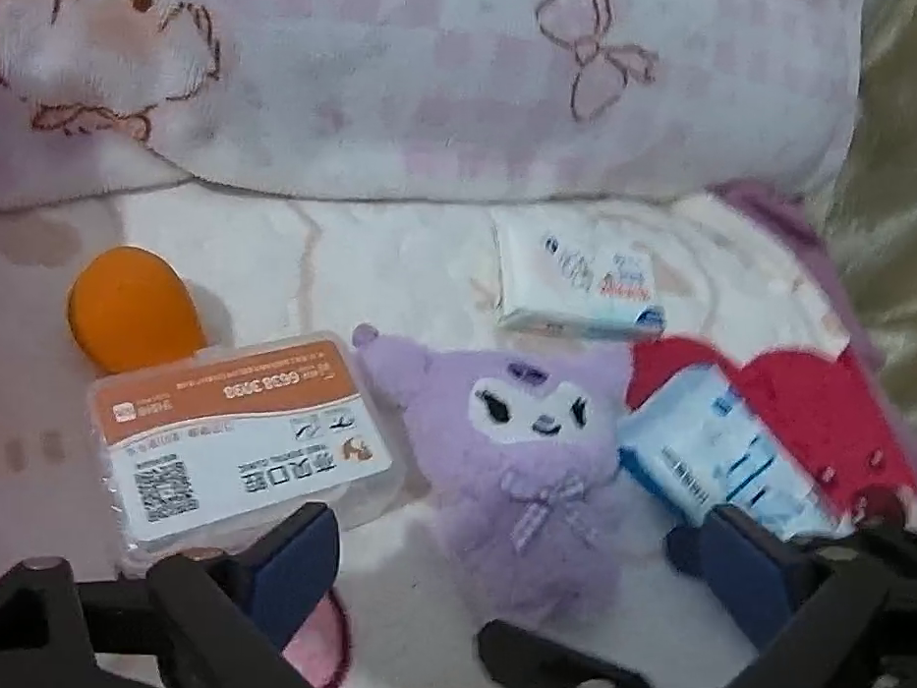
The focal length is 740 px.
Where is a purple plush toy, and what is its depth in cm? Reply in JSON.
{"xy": [522, 454], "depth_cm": 23.4}
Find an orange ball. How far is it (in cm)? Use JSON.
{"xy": [133, 308], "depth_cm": 20.1}
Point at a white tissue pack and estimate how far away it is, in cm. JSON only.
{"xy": [580, 273], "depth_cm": 32.1}
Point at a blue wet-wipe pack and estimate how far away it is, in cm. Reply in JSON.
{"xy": [732, 465], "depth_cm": 28.9}
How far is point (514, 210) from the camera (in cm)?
35.2
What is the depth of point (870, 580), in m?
0.089
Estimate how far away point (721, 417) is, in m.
0.296
